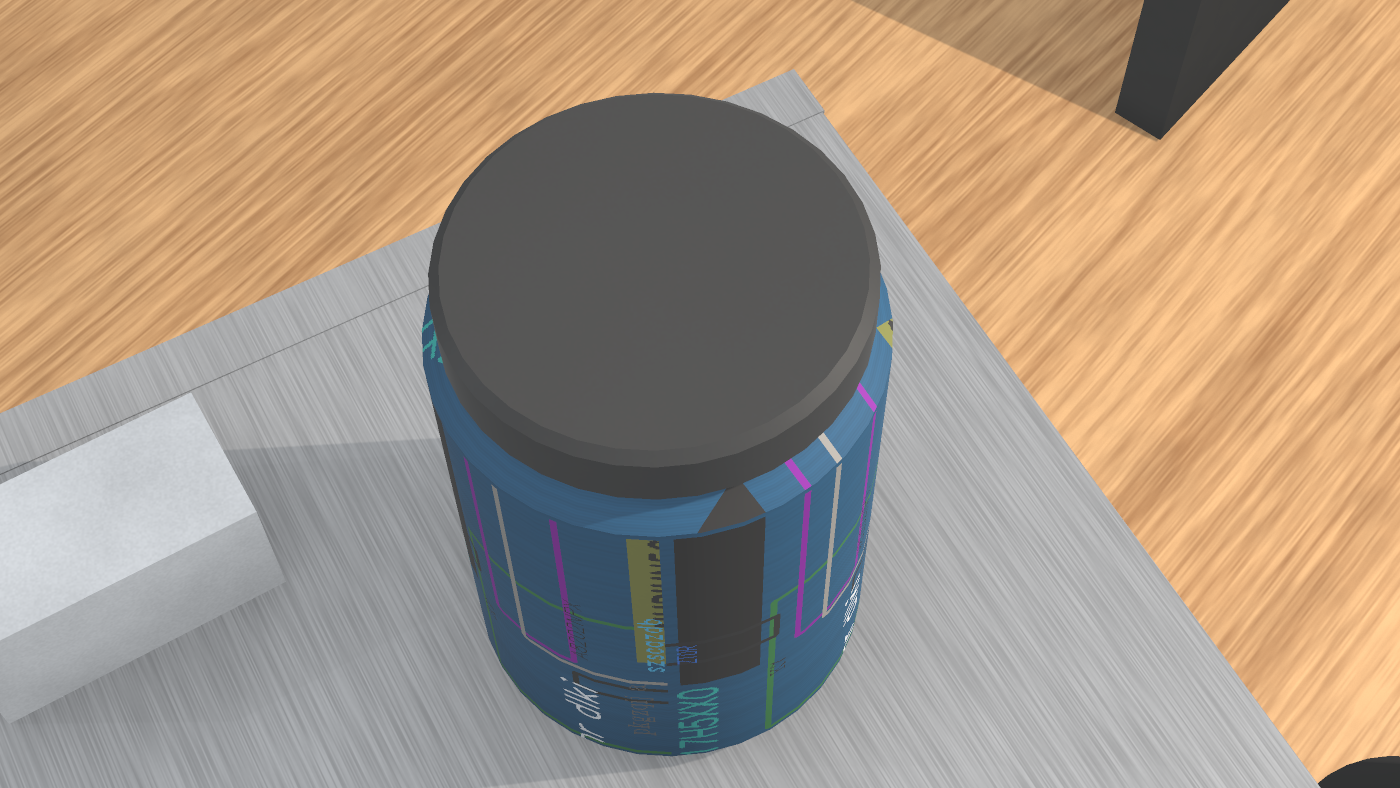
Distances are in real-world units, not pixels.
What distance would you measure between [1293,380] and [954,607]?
1.286 meters

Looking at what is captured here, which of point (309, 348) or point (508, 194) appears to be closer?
point (508, 194)

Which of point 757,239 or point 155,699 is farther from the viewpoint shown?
point 155,699

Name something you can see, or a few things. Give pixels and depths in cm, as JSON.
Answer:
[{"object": "jar", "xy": [661, 414], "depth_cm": 33.1}]

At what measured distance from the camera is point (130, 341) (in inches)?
66.72

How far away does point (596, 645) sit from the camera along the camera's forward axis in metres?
0.385

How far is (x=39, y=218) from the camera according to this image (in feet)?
5.778

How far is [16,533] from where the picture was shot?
16.80 inches

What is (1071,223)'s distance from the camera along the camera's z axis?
68.80 inches

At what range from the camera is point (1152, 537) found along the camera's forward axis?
1.591 metres

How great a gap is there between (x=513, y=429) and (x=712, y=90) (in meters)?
1.521

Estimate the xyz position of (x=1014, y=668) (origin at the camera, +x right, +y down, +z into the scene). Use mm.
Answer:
(69, 60, 445)

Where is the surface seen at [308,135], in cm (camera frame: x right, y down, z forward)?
(-34.8, -23.0, 180.5)

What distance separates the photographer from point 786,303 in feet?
1.122

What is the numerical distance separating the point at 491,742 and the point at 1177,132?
147.0cm

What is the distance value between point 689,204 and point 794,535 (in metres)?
0.061

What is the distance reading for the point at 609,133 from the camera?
0.361 m

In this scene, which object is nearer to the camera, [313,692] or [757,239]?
[757,239]
